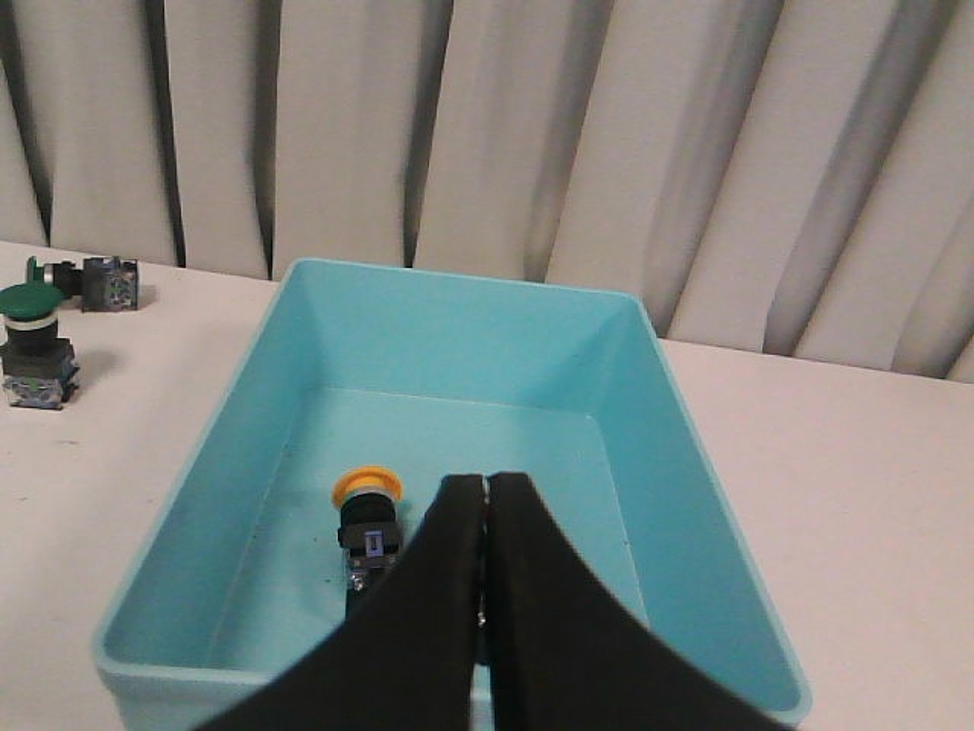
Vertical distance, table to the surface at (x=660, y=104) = 20.7 cm
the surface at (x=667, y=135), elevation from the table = 18.6 cm
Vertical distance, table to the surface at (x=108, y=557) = 0.0 cm
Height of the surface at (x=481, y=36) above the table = 23.5 cm
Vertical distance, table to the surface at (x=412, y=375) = 2.3 cm
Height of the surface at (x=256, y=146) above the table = 12.0 cm
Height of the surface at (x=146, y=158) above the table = 10.2 cm
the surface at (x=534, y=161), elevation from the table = 14.6 cm
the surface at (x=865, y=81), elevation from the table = 24.2 cm
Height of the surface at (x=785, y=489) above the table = 0.0 cm
